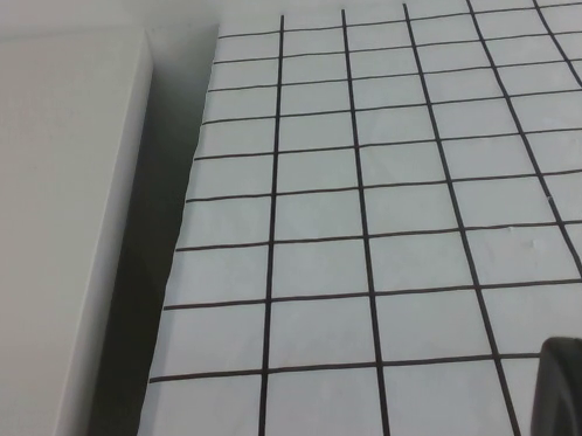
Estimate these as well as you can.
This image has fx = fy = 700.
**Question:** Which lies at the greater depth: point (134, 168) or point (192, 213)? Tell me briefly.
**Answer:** Seen from the camera, of point (134, 168) and point (192, 213) the further one is point (134, 168).

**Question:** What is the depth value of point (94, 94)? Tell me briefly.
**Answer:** From the viewpoint of this photo, point (94, 94) is 51.3 cm away.

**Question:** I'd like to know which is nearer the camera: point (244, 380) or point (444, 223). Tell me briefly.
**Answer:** For point (244, 380) versus point (444, 223), closer to the camera is point (244, 380).

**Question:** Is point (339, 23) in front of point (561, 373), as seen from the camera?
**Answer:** no

